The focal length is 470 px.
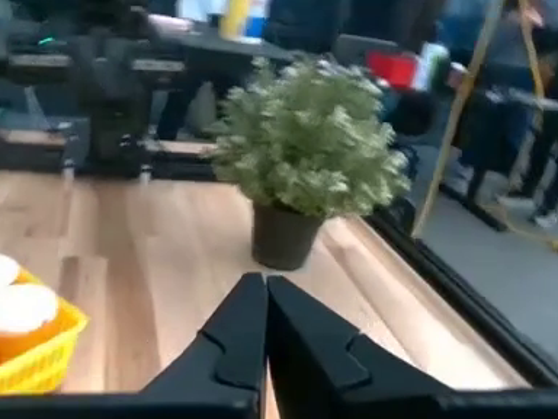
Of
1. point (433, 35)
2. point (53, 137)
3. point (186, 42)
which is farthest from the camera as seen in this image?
point (433, 35)

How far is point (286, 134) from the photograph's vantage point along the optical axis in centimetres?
43.5

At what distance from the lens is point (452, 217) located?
3.110 m

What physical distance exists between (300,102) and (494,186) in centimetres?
319.1

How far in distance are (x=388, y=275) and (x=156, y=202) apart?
12.07 inches

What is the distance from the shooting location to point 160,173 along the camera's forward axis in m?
0.694

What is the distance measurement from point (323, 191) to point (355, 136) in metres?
0.056

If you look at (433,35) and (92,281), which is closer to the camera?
(92,281)

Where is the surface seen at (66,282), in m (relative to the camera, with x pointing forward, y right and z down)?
(0.428, -0.202, 0.070)

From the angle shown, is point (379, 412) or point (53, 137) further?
point (53, 137)

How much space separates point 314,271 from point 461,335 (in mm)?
159

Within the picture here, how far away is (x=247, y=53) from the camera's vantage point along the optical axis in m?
1.147

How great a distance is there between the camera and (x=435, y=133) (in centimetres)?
330.9

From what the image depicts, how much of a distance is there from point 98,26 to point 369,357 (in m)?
0.497

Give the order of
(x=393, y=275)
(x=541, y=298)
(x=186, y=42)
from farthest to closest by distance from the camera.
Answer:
(x=541, y=298), (x=186, y=42), (x=393, y=275)

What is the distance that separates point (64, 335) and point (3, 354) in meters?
0.037

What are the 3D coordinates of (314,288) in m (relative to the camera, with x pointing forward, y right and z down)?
(0.506, 0.036, 0.083)

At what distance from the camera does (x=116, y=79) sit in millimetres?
462

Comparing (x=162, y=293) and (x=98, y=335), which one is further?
(x=162, y=293)

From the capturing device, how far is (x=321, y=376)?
64 millimetres

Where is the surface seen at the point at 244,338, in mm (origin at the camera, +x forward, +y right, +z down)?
(73, -5, 20)

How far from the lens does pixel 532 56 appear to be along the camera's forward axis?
290.8 centimetres

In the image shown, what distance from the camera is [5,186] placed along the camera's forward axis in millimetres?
576
